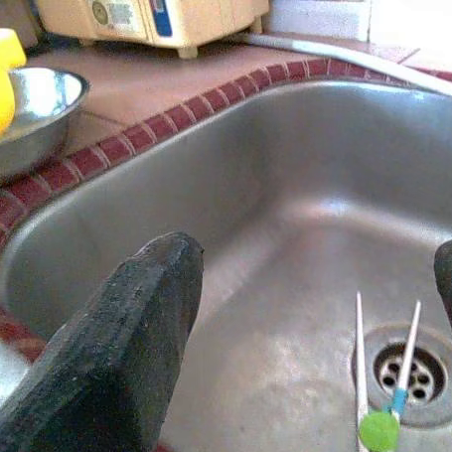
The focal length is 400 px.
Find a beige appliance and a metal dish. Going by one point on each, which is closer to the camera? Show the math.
Beige appliance: at (183, 25), depth ≈ 32.7 cm
Metal dish: at (49, 94), depth ≈ 25.5 cm
Depths: 25.5 < 32.7
Closer: metal dish
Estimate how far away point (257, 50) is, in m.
0.394
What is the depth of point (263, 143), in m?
0.356
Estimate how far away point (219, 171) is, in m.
0.323
